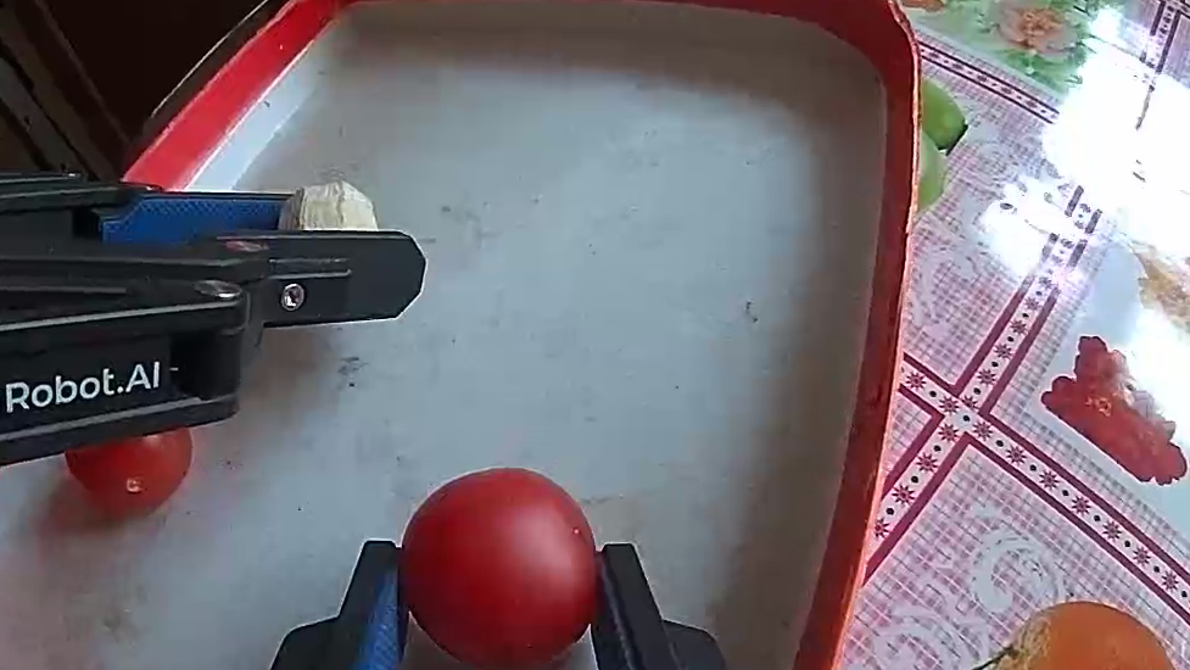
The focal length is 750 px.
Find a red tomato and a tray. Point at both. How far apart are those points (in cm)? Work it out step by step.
Red tomato: at (497, 557), depth ≈ 10.6 cm
Tray: at (646, 172), depth ≈ 19.4 cm
Difference across the image ≈ 9.0 cm
Depth difference = 19.4 - 10.6 = 8.8 cm
Distance = √(difference across the image² + depth difference²) = √(9.0² + 8.8²) = 12.6 cm
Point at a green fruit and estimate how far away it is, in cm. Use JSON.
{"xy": [944, 123], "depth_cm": 18.7}
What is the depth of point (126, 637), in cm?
15.0
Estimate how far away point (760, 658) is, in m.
0.121
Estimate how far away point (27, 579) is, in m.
0.165
